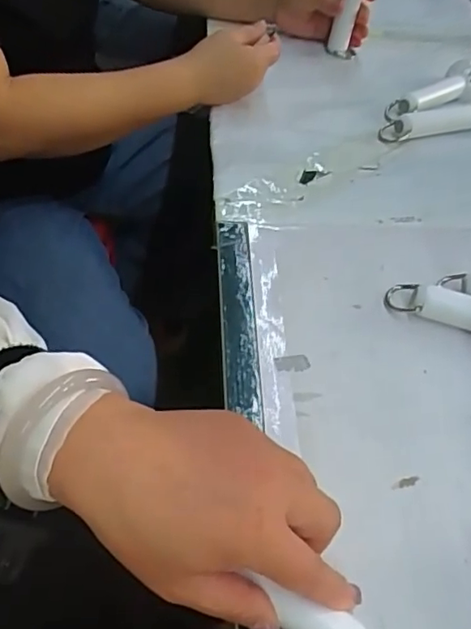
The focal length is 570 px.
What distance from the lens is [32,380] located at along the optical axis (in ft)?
0.857

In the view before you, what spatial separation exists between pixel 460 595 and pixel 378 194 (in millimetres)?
337

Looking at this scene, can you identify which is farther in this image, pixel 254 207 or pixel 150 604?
pixel 254 207

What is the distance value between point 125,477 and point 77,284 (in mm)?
506

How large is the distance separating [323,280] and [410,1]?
2.043 feet

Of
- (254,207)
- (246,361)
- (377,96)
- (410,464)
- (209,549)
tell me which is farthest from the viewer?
(377,96)

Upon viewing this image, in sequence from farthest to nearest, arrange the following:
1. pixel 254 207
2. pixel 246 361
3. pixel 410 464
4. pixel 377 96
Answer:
pixel 377 96 > pixel 254 207 > pixel 246 361 > pixel 410 464

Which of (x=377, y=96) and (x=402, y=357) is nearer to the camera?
(x=402, y=357)

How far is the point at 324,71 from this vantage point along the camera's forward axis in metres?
0.676

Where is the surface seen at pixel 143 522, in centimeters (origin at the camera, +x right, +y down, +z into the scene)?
(-3.8, 8.5, 23.6)

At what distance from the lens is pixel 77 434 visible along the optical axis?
0.801 ft

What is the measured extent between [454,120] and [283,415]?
418 millimetres

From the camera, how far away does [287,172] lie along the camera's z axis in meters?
0.531

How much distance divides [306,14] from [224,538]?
2.168 feet

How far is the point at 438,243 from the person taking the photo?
1.629 feet

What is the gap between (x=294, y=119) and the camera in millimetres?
602

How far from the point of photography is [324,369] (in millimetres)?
394

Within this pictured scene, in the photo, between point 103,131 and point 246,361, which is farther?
point 103,131

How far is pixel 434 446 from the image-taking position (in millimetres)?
363

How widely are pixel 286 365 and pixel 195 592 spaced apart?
17.4 centimetres

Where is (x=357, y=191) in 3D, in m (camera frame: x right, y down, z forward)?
(0.113, -0.114, 0.531)

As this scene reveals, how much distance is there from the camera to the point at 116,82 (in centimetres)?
51.5

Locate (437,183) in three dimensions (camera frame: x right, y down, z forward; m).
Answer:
(0.191, -0.124, 0.543)
